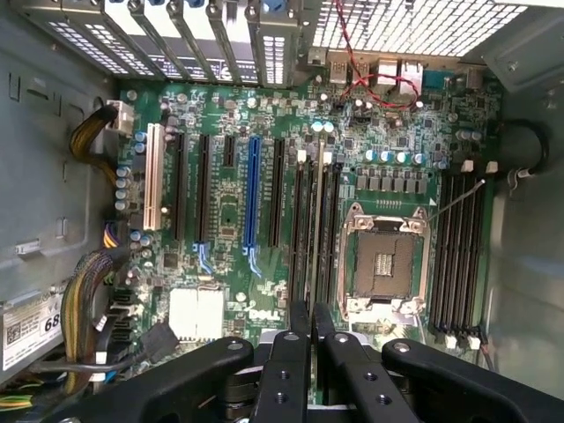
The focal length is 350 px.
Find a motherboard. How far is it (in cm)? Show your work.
Location: (263, 198)
Edges: (117, 210), (491, 210)
Size in pixels = 491 - 117 = 374 px
Real size ≈ 32.3 cm
Depth = focal length * real size / size in pixels = 350 * 32.3 / 374 = 30.2 cm
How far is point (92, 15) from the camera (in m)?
0.182
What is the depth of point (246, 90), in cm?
29.2
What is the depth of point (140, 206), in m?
0.295
